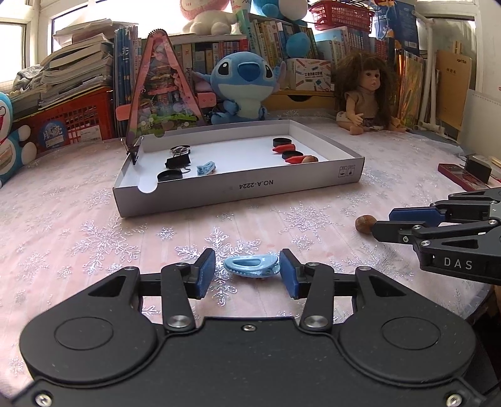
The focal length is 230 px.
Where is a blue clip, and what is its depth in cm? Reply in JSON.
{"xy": [251, 265], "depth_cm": 15.9}
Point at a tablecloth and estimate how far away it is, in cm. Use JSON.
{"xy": [93, 237], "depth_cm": 19.3}
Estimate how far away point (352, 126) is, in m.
0.523
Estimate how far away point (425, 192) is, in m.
0.268
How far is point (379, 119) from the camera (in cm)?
56.1
